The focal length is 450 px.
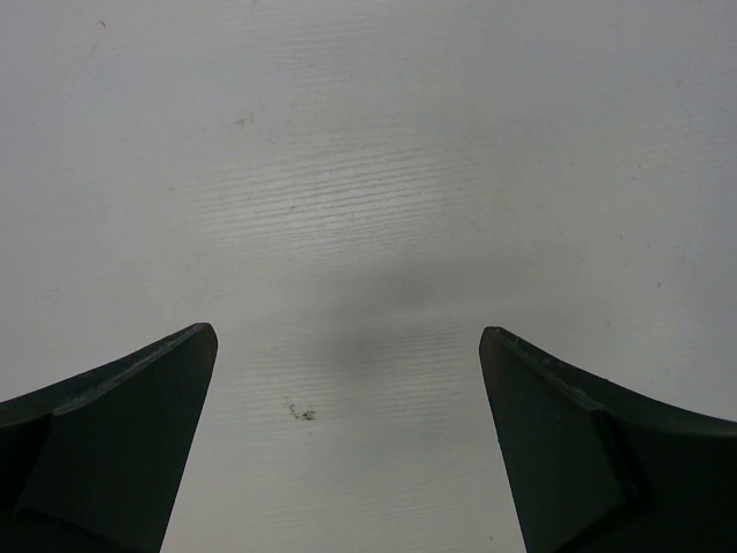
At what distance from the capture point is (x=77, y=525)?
0.079 m

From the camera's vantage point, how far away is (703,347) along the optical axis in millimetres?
277

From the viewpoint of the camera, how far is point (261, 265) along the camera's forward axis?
0.904 feet

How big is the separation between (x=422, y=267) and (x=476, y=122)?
0.303 ft

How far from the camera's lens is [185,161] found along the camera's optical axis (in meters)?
0.271

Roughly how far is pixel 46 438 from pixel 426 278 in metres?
0.225

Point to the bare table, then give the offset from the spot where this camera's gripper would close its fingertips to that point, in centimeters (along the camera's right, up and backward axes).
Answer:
(369,138), offset (0.9, 10.4, -12.0)

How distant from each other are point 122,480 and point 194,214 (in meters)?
0.206

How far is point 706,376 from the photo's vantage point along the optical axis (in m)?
0.279

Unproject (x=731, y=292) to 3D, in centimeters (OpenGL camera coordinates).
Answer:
(22.7, -0.5, -27.4)

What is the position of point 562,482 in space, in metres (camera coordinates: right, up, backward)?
(0.041, -0.041, -0.091)

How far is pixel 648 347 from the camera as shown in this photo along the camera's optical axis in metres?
0.277

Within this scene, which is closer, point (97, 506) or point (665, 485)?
point (665, 485)

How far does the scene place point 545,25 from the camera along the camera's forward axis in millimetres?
263

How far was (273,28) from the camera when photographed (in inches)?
10.42

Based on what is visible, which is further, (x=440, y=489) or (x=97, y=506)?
(x=440, y=489)

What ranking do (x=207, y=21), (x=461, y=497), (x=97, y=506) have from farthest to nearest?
(x=461, y=497), (x=207, y=21), (x=97, y=506)

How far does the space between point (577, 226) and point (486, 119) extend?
0.279 feet
